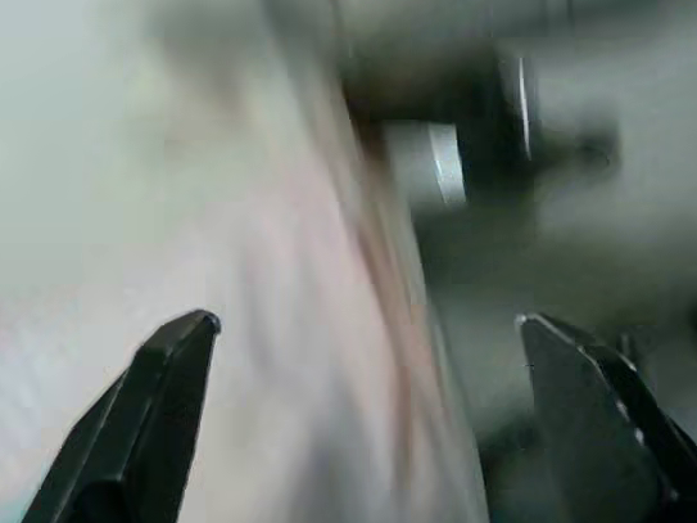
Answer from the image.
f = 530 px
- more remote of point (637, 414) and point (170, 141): Point (170, 141).
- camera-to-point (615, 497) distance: 0.078 metres.
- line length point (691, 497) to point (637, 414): 0.013 metres.
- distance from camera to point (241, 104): 0.321 metres.
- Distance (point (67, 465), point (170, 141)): 0.290 metres.
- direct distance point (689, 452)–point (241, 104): 0.300 metres.
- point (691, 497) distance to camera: 0.066 metres.
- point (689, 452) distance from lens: 0.073 metres.
